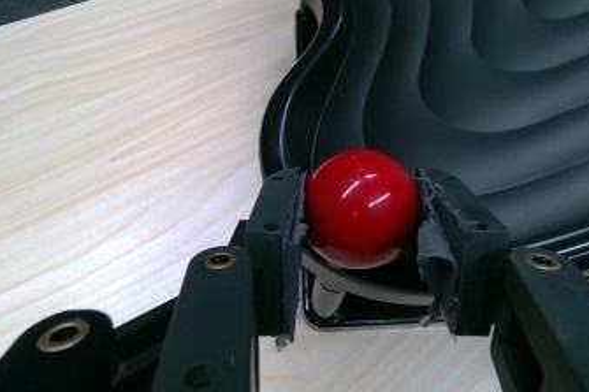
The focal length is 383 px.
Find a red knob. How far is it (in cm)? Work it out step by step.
Location: (361, 208)
Endpoints: (362, 150), (362, 268)
Apparent span = 268 − 150 = 118 px
Actual span ≈ 2.9 cm
Distance = focal length × actual span / apparent span = 383 × 2.9 / 118 = 9.4 cm
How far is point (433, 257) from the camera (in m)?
0.080
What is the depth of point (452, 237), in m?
0.080
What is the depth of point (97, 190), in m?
0.251
